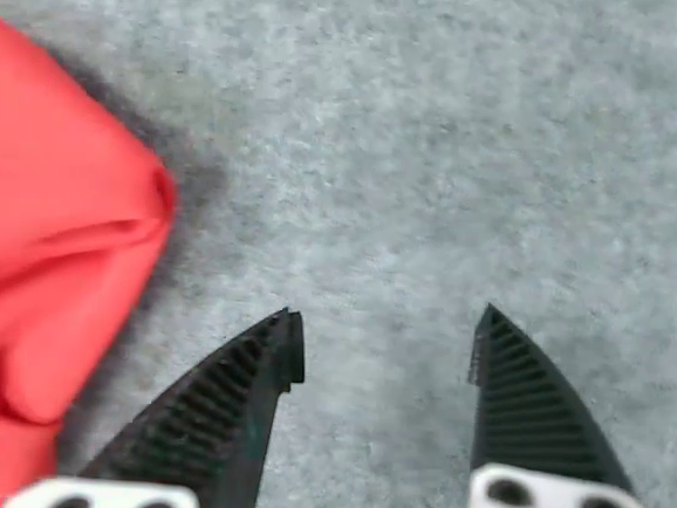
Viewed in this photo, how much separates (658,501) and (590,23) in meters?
0.177

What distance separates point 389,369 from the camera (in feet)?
0.620

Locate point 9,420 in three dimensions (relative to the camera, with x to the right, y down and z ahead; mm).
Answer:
(-106, 54, 172)

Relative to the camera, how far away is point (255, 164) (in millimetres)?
176

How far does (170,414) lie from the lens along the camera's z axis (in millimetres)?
92

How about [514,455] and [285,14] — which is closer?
[514,455]

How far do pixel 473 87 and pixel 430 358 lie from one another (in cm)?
9.5

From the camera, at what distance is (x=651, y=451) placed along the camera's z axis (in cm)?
20.3

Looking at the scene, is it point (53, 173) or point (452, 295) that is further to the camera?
point (452, 295)

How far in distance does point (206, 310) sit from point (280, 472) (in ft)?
0.212

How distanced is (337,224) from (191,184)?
0.051m

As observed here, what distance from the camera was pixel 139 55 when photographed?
16.7cm

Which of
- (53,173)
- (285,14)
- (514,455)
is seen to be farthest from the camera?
(285,14)

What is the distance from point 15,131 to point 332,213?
9.4 centimetres

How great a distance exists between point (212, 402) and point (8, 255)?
8.9 centimetres

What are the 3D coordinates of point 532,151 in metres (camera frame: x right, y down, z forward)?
(0.068, -0.036, 0.187)

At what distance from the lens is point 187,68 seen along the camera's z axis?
16.9 centimetres

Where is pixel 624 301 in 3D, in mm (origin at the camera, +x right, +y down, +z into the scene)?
(105, 17, 197)

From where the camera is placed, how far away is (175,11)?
0.547ft

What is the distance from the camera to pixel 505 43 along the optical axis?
180 millimetres

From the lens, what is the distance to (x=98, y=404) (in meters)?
0.185

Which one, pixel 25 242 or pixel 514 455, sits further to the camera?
pixel 25 242

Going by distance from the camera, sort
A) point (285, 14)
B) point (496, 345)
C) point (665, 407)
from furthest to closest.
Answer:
point (665, 407), point (285, 14), point (496, 345)
